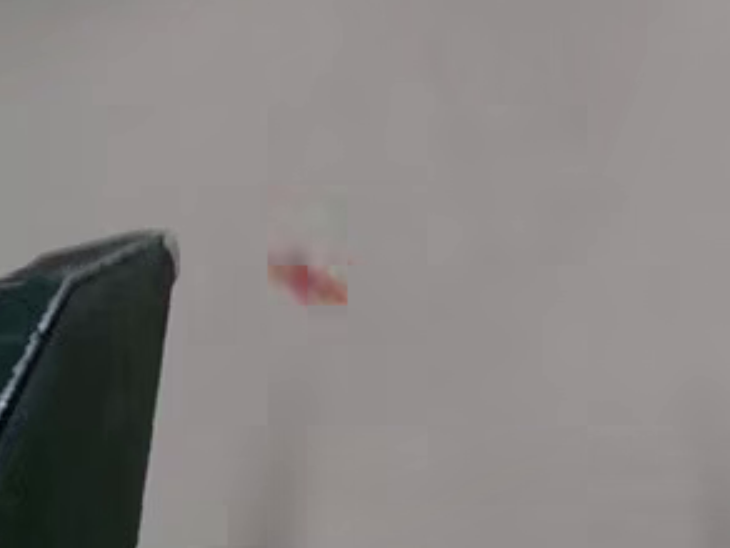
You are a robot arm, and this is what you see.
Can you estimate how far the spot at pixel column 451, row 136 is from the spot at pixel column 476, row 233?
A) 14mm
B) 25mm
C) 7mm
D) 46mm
B) 25mm
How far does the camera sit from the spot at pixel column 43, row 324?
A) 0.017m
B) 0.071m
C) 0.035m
B) 0.071m
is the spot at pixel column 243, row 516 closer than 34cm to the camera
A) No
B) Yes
B) Yes
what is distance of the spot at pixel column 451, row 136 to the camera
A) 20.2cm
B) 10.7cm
A) 20.2cm
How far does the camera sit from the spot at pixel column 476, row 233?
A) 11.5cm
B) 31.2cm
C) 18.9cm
C) 18.9cm
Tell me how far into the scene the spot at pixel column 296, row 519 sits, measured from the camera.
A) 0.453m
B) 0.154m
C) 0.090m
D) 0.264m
B) 0.154m
